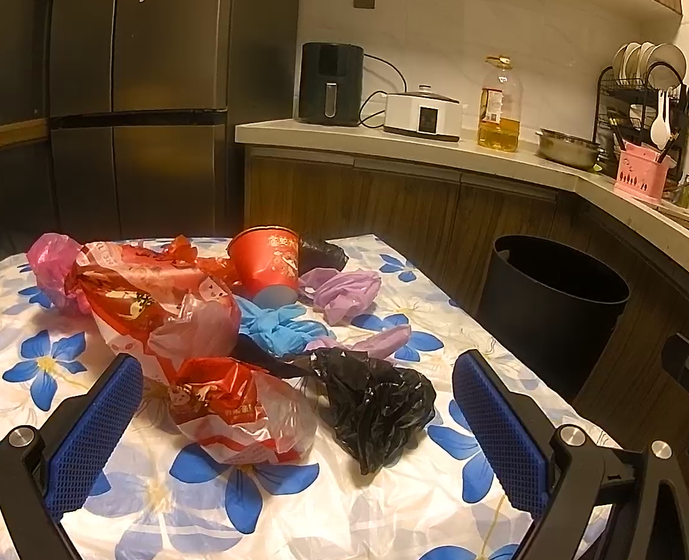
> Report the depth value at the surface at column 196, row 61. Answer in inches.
30.7 inches
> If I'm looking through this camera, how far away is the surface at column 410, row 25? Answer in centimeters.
123.0 centimeters
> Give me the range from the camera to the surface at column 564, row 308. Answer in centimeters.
38.5 centimeters
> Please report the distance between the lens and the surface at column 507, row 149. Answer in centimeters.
117.5 centimeters
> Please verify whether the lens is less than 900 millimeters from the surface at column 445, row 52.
no
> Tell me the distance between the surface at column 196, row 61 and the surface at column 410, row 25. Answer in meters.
0.906 meters
